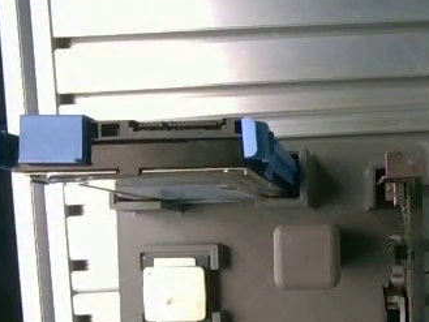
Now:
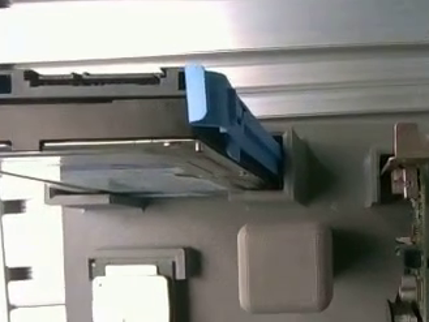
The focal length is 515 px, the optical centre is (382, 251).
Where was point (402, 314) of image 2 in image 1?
[392, 295]
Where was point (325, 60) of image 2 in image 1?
[331, 90]
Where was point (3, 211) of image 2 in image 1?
[67, 214]
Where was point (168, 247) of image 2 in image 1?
[204, 243]
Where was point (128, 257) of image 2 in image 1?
[172, 251]
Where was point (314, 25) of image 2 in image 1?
[322, 61]
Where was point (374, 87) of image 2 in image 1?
[372, 112]
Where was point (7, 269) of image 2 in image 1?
[70, 261]
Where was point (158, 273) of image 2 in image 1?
[196, 264]
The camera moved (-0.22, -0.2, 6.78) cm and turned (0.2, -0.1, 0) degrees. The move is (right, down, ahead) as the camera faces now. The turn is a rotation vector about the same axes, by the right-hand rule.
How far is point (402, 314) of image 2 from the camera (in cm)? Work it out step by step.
Match in image 1: (392, 295)
Lens distortion: small
Without the rotation = (392, 295) rotated by (-0.2, 0.1, 0) degrees = (393, 297)
Disparity in y = 297 - 314 = -17 px
Pixels from centre = 297 - 251 = 46 px
Depth = (focal length * move down - pixels from centre * move ahead) / disparity = (515 * (-0.2) - 46 * 6.78) / (-17) = (-103 - 311.88) / (-17) = -414.88 / (-17) = 24.4 cm
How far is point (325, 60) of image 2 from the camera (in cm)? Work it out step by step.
Match in image 1: (331, 90)
Lens distortion: small
Without the rotation = (331, 90) rotated by (-0.2, 0.1, 0) degrees = (332, 92)
Disparity in y = 92 - 60 = 32 px
Pixels from centre = 92 - 251 = -159 px
Depth = (focal length * move down - pixels from centre * move ahead) / disparity = (515 * (-0.2) - (-159) * 6.78) / 32 = (-103 - (-1078.02)) / 32 = 975.02 / 32 = 30.5 cm
